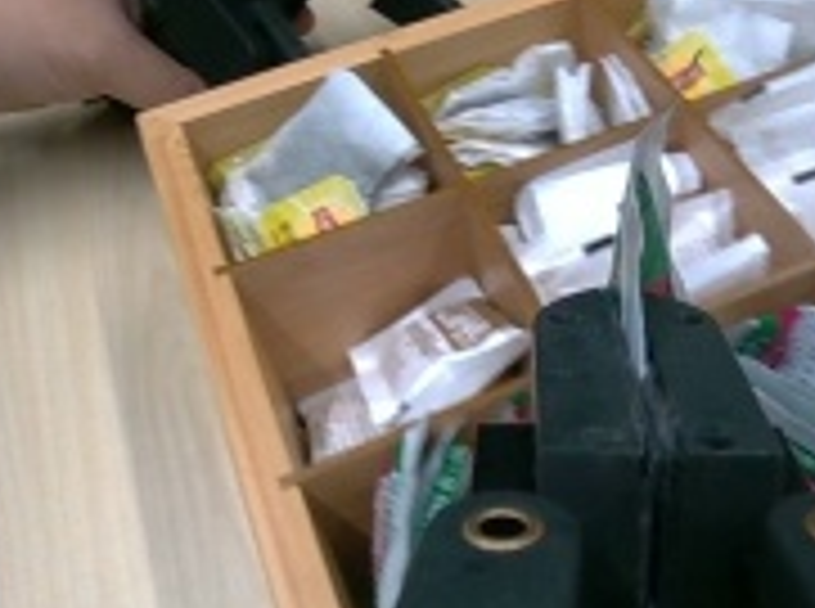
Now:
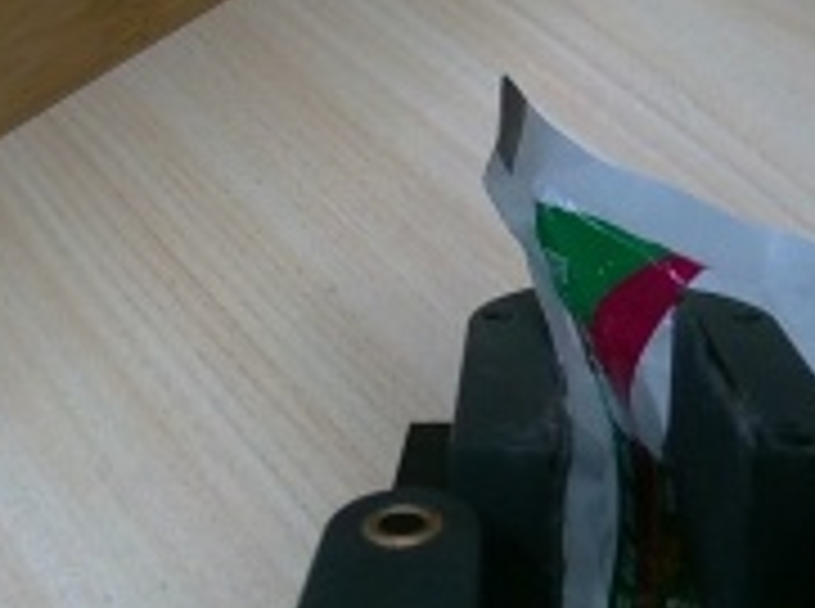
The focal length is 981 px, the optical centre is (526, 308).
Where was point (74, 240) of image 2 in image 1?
out of view
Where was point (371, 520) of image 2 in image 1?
on the gripper
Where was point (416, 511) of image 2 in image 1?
on the gripper
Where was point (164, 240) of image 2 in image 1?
out of view
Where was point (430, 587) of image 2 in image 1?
on the gripper
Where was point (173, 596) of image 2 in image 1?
out of view
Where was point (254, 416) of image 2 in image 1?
out of view
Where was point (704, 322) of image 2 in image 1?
on the gripper
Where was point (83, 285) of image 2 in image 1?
out of view
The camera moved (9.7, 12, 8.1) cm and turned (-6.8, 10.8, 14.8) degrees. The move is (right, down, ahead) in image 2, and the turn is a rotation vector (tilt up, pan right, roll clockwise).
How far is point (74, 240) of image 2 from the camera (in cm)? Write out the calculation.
Match in image 1: out of view, so can't triangulate
Depth ~ 15.5 cm
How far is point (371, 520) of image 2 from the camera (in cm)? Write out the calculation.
Match in image 1: it moves with the camera, so can't triangulate
Depth ~ 7.1 cm
